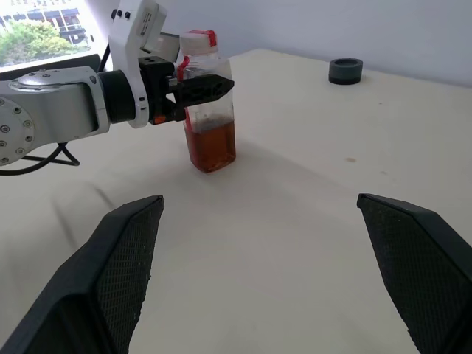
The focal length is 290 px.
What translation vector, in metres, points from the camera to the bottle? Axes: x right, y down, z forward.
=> [-0.028, -0.062, 0.340]
